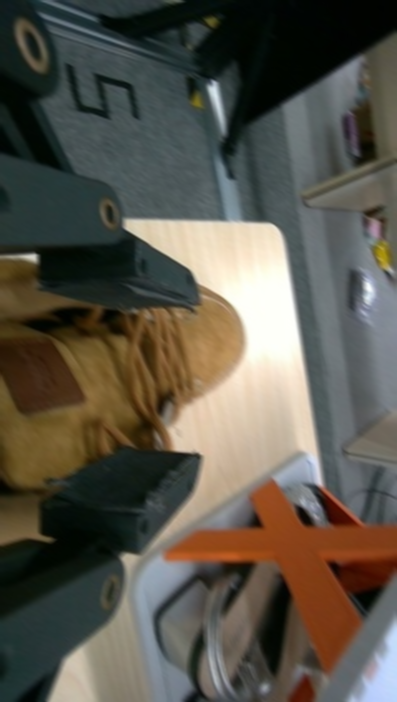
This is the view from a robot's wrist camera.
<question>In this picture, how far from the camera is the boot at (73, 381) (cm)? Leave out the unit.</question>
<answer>15.7</answer>
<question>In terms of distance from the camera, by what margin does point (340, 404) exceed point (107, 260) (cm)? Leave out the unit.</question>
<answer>160.5</answer>
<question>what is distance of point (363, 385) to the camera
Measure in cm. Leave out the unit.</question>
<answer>182.6</answer>
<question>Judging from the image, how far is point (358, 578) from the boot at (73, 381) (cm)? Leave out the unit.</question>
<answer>43.0</answer>
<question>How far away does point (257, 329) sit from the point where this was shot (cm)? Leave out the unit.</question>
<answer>39.6</answer>
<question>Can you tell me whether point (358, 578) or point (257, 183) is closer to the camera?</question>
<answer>point (358, 578)</answer>
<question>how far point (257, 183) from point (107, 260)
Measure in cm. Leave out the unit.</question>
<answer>146.3</answer>
